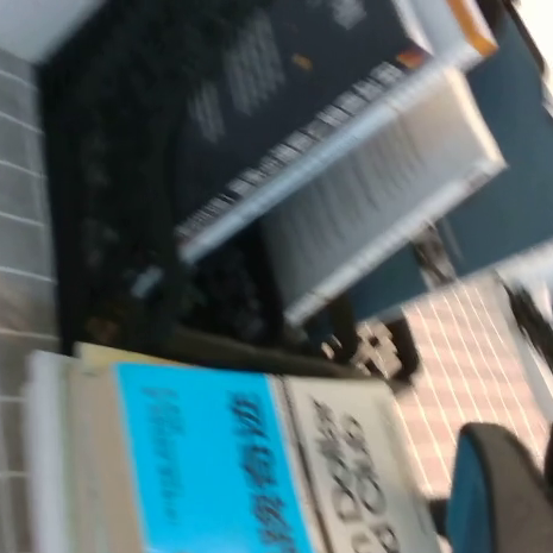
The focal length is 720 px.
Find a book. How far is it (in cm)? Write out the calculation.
Pixel: (437, 154)
Edges: (275, 273), (480, 113)
Apparent span = √((480 − 275)² + (273 − 113)²) = 260 px
Actual span ≈ 14.4 cm
Depth = focal length × actual span ÷ apparent span = 720 × 14.4 ÷ 260 = 39.9 cm
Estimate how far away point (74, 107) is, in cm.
47.6
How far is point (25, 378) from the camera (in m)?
0.389
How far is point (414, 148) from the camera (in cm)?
38.3
